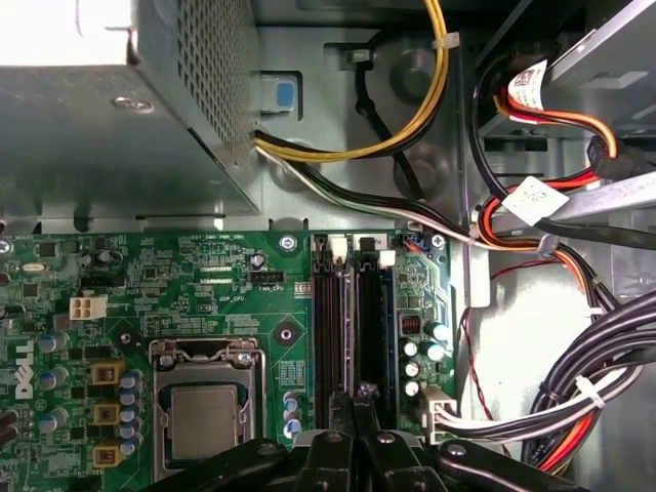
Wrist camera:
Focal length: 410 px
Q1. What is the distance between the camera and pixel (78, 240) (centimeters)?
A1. 19.0 centimeters

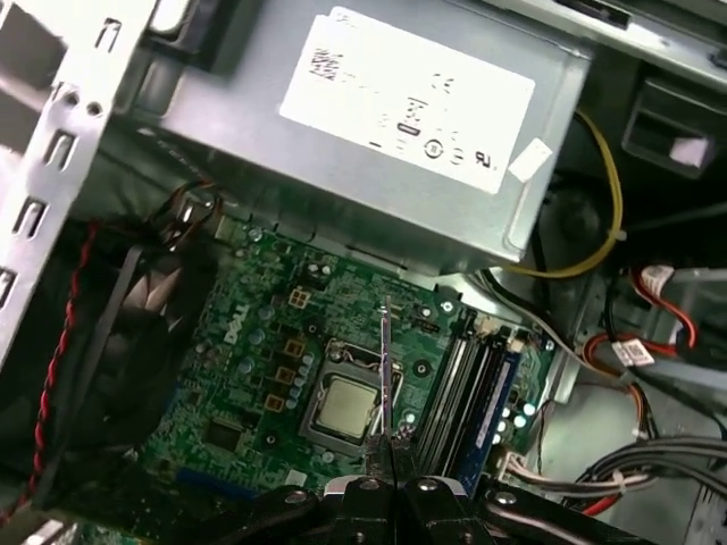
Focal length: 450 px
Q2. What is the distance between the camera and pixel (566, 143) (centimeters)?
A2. 25.9 centimeters

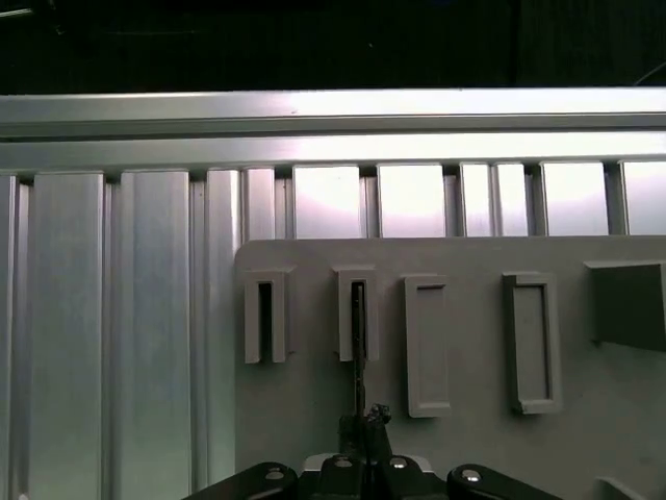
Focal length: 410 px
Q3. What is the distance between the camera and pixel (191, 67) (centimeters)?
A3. 98.0 centimeters

